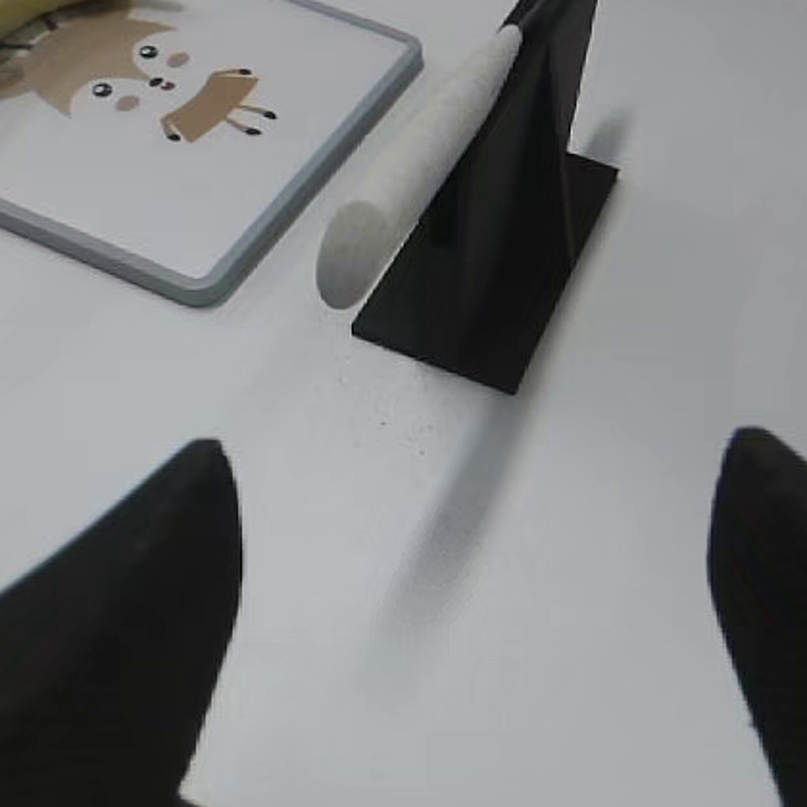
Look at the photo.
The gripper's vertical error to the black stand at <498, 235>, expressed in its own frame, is 6.0 centimetres down.
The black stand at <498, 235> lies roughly 28.1 centimetres from the fingertips.
